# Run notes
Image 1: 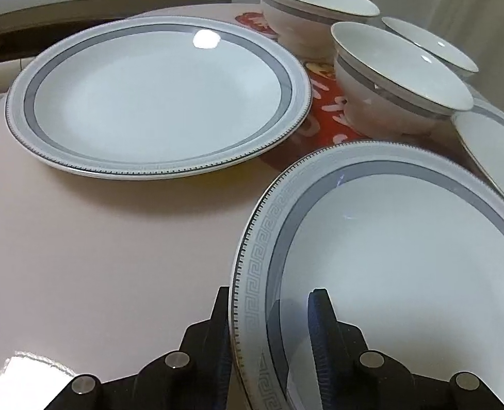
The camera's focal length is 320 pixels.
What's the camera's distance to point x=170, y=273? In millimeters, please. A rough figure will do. 147
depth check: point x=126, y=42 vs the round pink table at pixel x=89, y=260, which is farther point x=126, y=42
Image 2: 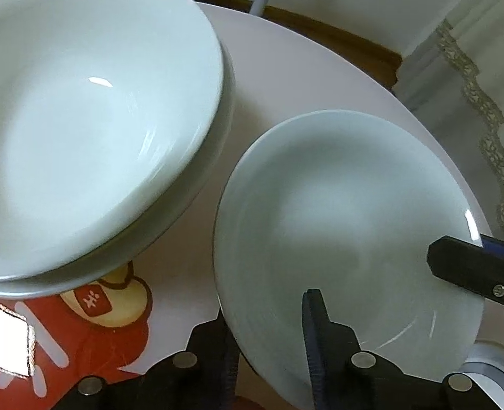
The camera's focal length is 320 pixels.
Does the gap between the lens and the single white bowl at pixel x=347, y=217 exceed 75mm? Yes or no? yes
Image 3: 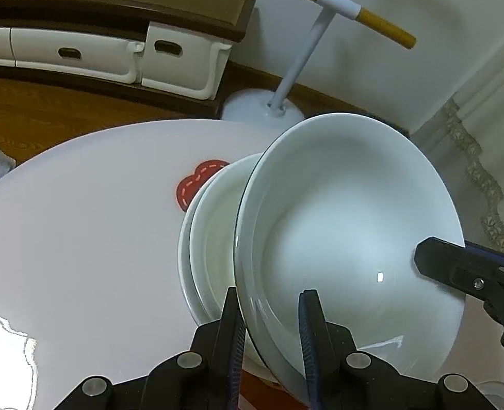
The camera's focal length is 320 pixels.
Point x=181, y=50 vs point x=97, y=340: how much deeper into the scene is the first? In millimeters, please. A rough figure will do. 741
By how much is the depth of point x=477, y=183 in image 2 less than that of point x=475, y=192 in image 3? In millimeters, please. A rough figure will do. 142
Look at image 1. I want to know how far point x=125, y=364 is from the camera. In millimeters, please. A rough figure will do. 118
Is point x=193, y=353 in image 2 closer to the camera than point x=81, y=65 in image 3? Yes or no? yes
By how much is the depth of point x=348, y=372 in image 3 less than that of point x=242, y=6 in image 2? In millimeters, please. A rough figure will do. 1044
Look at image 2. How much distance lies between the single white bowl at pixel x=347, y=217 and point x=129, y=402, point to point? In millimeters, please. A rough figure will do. 121
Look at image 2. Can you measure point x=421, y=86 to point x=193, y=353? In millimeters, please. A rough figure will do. 1245
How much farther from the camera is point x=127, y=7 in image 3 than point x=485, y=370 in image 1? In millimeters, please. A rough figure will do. 632
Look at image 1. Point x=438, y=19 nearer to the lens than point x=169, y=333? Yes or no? no
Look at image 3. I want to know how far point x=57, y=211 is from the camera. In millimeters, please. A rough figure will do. 184
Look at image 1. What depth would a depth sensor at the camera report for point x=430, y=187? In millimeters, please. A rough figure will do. 166
